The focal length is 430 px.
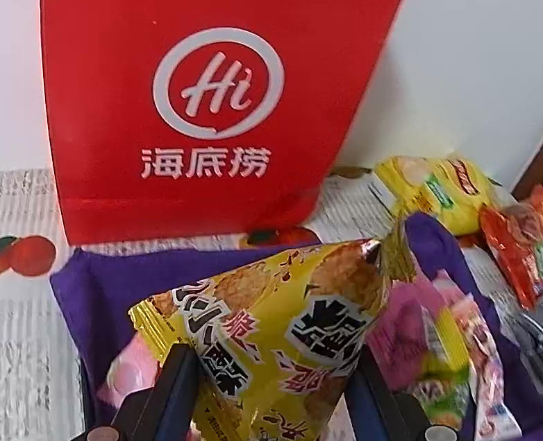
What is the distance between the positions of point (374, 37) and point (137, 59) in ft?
0.51

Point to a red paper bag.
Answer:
(208, 64)

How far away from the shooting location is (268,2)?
8.98 inches

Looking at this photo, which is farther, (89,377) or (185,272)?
(185,272)

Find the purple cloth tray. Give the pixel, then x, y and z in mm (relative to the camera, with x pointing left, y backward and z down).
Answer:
[90,293], at (122, -266, 48)

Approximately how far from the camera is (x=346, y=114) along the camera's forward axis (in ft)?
1.03

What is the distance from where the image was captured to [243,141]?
0.993 ft

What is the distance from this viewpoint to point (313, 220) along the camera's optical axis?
1.405ft

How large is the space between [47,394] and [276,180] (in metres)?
0.23

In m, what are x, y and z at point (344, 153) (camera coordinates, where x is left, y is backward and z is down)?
(-0.087, -0.502, -0.080)

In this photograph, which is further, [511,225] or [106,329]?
[511,225]

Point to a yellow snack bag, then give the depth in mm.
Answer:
[278,342], 93 mm

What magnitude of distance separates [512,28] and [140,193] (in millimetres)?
462

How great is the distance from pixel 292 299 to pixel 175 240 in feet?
0.94

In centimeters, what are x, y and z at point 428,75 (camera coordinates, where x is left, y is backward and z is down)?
(-18.0, -45.0, -17.0)

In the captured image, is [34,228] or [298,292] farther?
[34,228]

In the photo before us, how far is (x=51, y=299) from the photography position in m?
0.29

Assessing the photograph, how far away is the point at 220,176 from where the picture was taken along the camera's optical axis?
1.056 ft

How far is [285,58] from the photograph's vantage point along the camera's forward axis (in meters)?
0.26

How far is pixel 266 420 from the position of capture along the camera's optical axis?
0.10 metres
